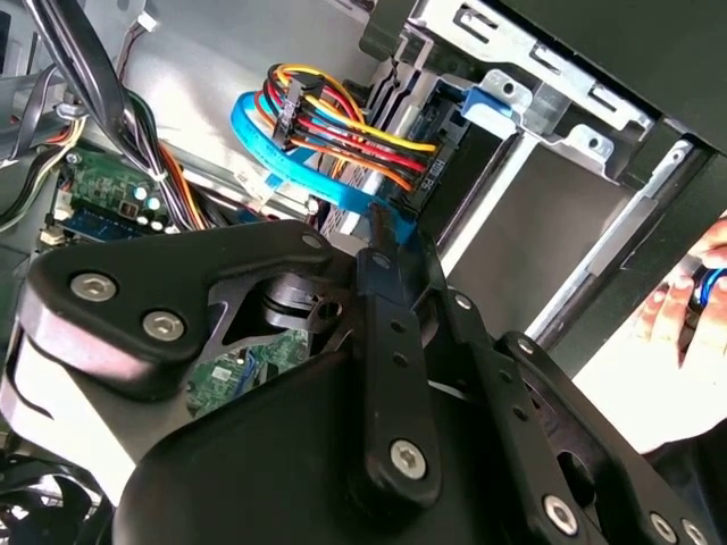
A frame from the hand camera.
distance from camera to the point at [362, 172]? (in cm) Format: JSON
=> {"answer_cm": 18.0}
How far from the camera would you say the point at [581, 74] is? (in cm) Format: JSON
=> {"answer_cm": 12.7}
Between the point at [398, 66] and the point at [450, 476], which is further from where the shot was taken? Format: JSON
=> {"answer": "point at [398, 66]"}
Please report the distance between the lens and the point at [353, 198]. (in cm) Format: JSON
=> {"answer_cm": 15.6}
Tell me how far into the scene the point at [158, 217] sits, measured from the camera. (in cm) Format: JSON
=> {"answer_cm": 28.8}
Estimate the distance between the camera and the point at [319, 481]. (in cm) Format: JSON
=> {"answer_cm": 6.6}
